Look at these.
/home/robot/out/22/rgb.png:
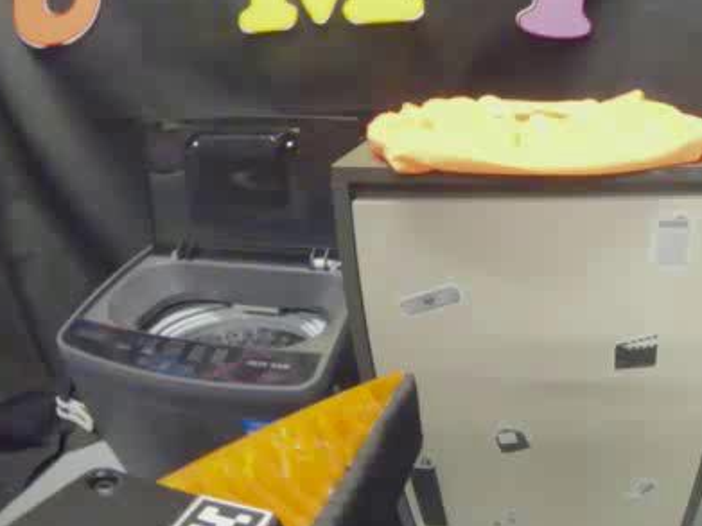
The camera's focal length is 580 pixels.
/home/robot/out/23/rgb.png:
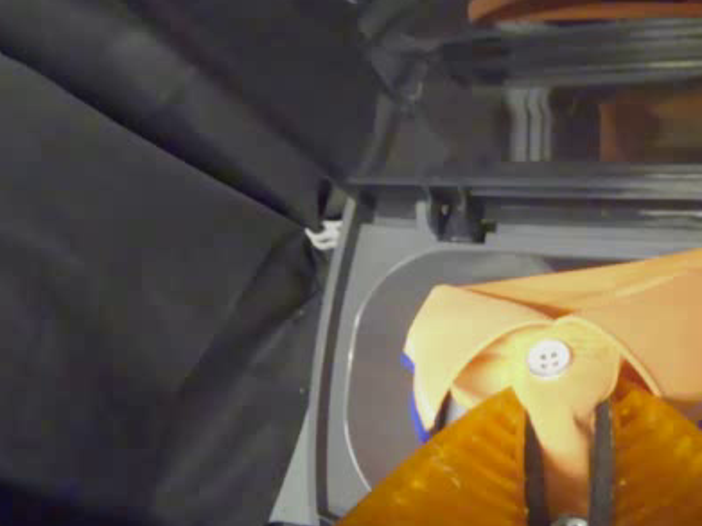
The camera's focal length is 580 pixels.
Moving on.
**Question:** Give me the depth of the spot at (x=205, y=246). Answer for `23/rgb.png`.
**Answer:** It's roughly 112.1 centimetres from the lens.

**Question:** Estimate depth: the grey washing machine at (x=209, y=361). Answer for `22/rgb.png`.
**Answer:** Looks like 65.7 centimetres.

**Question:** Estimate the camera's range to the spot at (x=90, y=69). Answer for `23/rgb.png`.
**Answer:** Estimated at 83.5 centimetres.

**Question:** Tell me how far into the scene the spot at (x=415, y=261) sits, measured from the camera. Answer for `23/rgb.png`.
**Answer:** Approximately 27.9 centimetres.

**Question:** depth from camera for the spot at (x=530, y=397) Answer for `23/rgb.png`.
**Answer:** I'd say 12.9 centimetres.

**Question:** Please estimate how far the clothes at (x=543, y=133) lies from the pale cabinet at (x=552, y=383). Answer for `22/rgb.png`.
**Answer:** Close to 27.3 centimetres.

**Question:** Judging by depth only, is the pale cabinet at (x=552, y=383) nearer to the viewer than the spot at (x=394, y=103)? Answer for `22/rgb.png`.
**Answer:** yes

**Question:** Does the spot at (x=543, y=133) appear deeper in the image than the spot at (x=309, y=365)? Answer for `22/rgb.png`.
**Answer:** no

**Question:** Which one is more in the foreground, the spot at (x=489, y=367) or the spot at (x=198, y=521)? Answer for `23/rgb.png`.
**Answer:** That would be the spot at (x=489, y=367).

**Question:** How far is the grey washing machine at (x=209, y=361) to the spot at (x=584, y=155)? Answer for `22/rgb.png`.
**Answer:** It comes to 48.5 centimetres.

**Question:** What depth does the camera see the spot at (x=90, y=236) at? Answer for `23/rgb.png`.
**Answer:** 93.0 centimetres, roughly.

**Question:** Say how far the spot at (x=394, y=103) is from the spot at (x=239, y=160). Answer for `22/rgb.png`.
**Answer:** They're about 37.7 centimetres apart.

